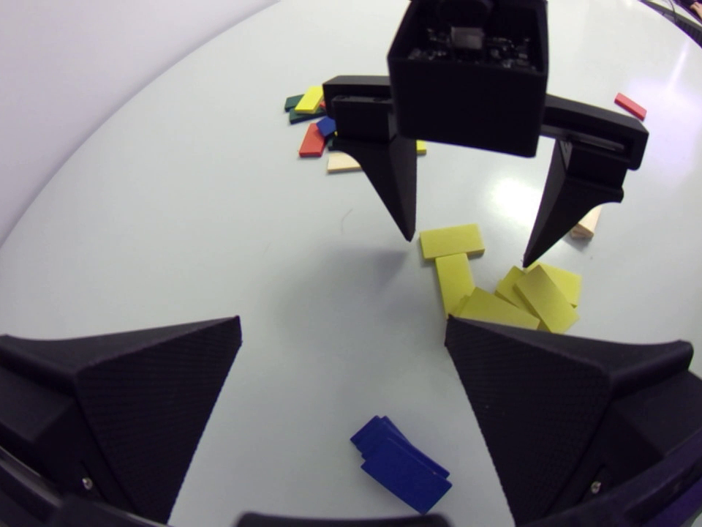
In camera coordinates, pixel column 397, row 200 has a depth of 18.0 cm.
Pixel column 379, row 282 appears at a camera distance of 21.8 cm.
Pixel column 102, row 25 sits 35.6 cm from the camera.
Looking at pixel column 270, row 375 and pixel column 395, row 21, the camera sits closer to pixel column 270, row 375.
Of pixel column 381, row 66 and pixel column 617, row 309, the lower depth value goes to pixel column 617, row 309.
